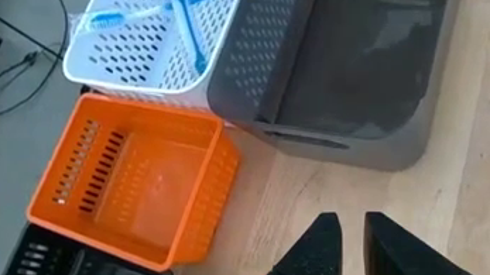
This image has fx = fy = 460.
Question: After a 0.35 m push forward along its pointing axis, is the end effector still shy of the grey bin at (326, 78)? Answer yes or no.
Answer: no

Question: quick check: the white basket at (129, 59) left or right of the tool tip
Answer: left

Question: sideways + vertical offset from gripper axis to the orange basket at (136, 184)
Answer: left by 0.156 m / down by 0.108 m

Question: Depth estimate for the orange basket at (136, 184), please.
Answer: about 0.394 m

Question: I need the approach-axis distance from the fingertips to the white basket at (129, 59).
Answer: about 0.313 m

